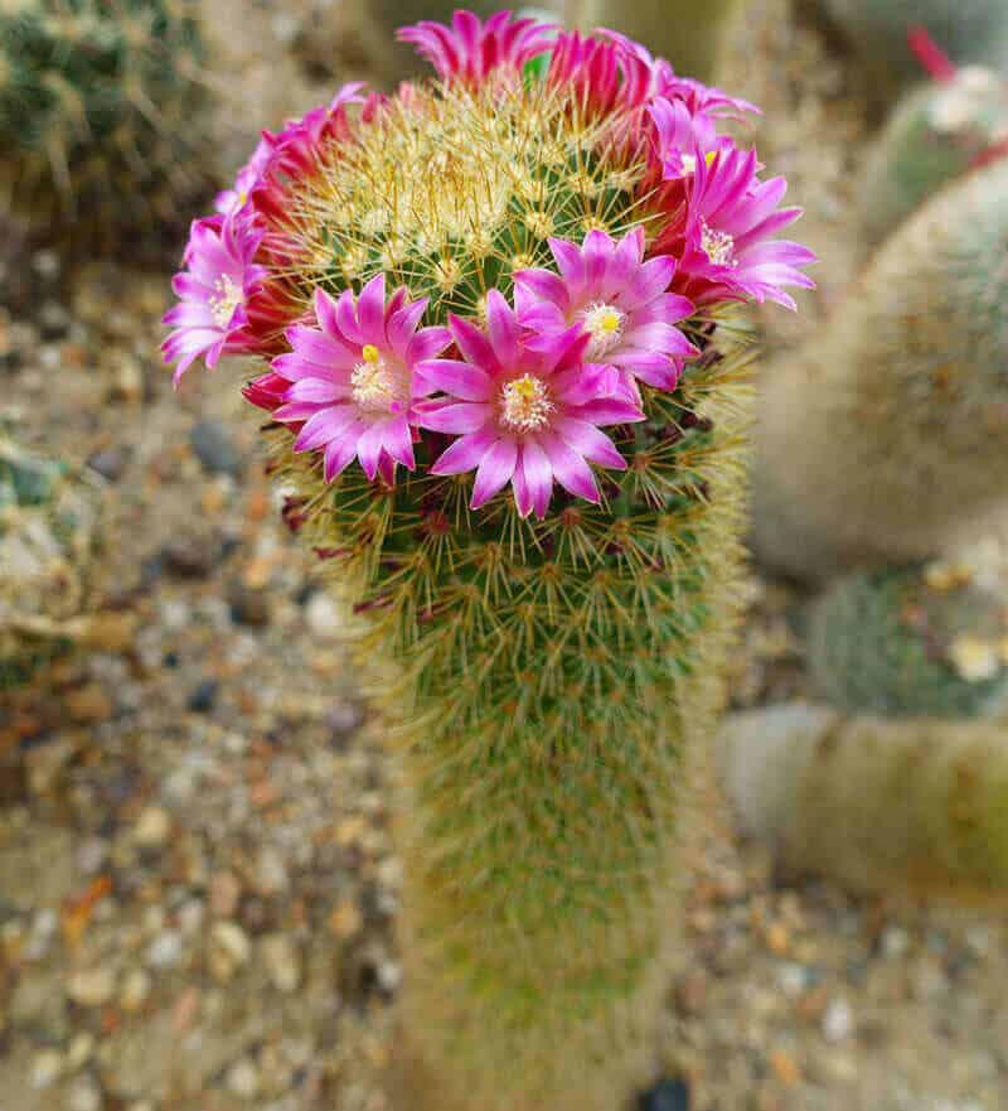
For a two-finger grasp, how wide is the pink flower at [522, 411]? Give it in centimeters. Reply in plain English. Around 2.1 centimetres across.
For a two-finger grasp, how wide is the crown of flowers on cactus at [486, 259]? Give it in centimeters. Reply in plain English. Around 6.6 centimetres across.
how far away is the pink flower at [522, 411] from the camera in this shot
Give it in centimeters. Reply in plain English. Depth: 14.7 centimetres.
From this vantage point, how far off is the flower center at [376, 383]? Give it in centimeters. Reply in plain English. The camera is 15.1 centimetres from the flower center at [376, 383].
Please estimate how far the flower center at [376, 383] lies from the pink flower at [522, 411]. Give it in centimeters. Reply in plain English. It's about 1.5 centimetres.
